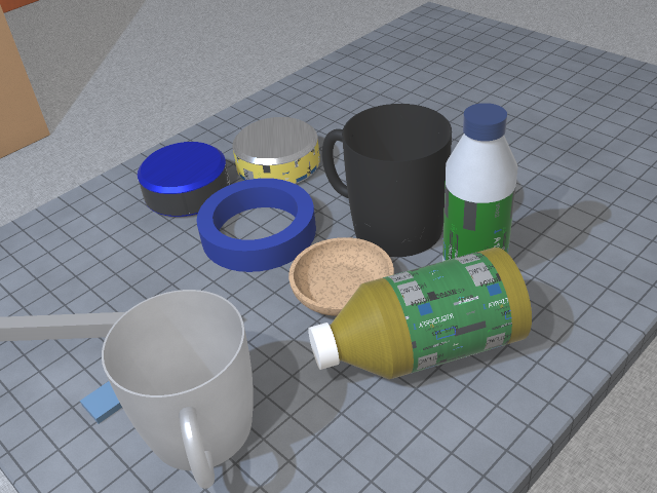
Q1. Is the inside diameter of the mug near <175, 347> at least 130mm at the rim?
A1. No.

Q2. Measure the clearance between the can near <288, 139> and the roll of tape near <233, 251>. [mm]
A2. 12

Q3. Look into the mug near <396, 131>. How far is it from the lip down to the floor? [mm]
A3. 97

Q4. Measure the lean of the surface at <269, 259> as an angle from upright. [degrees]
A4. 0

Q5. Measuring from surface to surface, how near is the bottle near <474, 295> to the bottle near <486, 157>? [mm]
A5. 9

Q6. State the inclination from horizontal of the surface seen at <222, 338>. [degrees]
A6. 85

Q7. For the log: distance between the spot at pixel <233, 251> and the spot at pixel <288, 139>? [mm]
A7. 156

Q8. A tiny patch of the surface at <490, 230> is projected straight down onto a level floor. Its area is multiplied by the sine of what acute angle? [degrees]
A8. 0

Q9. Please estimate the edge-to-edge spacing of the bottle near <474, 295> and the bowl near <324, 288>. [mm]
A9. 6

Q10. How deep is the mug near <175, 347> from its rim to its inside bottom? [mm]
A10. 86

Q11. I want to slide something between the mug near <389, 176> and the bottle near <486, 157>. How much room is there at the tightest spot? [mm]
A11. 11

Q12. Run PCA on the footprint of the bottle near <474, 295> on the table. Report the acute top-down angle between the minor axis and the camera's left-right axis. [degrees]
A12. 77

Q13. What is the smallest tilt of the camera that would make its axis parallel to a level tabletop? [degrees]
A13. 40

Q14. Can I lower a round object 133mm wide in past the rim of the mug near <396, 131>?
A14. No.

